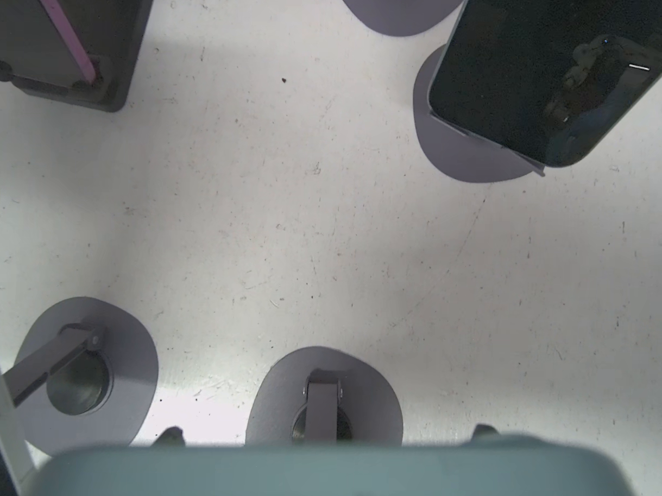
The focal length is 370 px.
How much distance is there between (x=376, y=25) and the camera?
22.1 centimetres

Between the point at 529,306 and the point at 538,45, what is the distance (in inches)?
4.96

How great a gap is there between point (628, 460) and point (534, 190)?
0.140 metres

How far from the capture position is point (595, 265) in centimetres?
20.7

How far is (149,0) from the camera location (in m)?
0.222

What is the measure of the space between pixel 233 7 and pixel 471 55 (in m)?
0.158

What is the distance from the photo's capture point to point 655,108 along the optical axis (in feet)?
0.707

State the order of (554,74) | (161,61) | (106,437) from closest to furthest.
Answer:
(554,74) < (106,437) < (161,61)

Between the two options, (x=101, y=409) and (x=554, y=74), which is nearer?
(x=554, y=74)

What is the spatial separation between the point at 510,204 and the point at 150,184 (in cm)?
21.0

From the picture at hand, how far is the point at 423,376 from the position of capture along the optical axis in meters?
0.202

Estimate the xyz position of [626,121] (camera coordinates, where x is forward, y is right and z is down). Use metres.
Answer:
(0.215, 0.167, -0.069)

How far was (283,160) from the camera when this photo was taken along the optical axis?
0.704ft

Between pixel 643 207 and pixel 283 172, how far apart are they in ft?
0.658

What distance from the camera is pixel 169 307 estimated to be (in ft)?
0.679

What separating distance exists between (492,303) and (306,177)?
4.81 inches

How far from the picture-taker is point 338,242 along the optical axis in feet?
0.688

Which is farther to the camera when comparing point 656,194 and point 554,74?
point 656,194

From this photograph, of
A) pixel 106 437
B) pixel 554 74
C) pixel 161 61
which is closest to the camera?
pixel 554 74

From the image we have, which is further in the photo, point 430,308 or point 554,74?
point 430,308

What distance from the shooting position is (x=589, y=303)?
205 mm

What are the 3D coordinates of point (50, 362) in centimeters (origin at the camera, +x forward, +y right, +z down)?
(16.9, -13.5, 5.2)

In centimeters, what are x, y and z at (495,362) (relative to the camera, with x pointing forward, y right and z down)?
(20.3, 8.8, 5.7)
